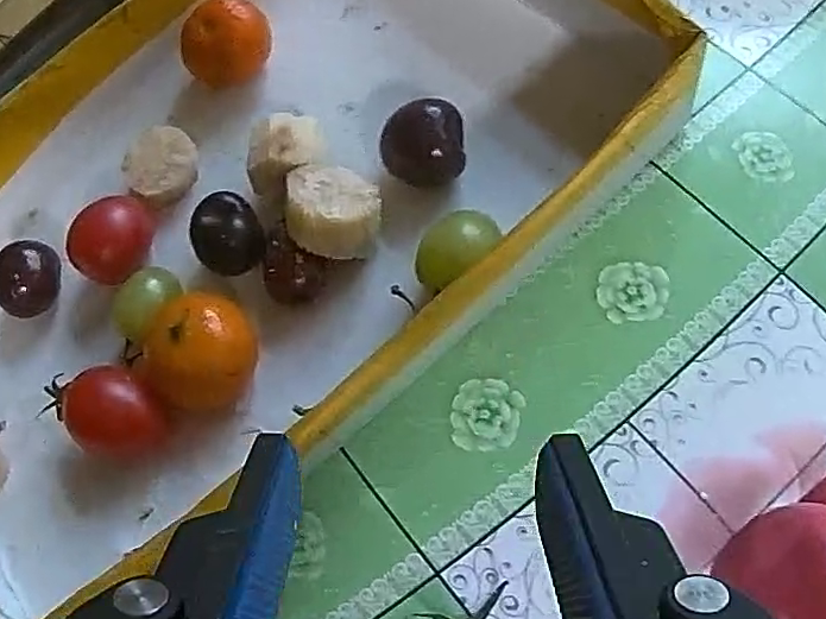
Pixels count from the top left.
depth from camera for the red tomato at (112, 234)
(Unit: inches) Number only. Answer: 9.6
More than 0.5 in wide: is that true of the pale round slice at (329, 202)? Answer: Yep
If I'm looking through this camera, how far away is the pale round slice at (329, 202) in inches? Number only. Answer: 8.7
